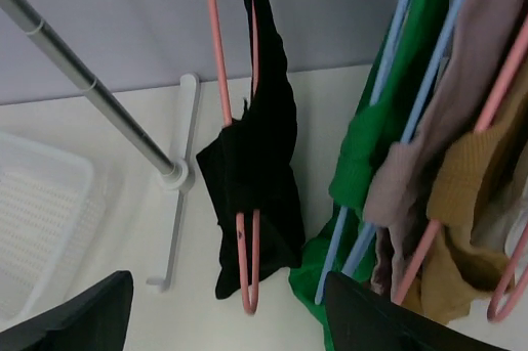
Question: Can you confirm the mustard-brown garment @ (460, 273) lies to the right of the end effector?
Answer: yep

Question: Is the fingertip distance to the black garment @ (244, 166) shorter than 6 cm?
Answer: nope

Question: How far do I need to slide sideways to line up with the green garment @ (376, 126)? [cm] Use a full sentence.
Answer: Lining my fingers up with the green garment @ (376, 126) takes a sideways move of 7.5 cm to the right.

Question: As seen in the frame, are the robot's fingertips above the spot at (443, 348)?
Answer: Yep.

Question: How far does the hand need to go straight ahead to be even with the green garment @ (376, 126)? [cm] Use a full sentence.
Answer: Depth-wise, along the approach, the green garment @ (376, 126) lies in front of the fingers by 8.6 cm.

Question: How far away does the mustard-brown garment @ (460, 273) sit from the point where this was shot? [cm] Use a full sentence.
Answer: From the viewpoint of this photo, the mustard-brown garment @ (460, 273) is 31.5 cm away.

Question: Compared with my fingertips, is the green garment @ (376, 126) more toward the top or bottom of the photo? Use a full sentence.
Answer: The green garment @ (376, 126) is nearer the top of the photo than the fingertips.

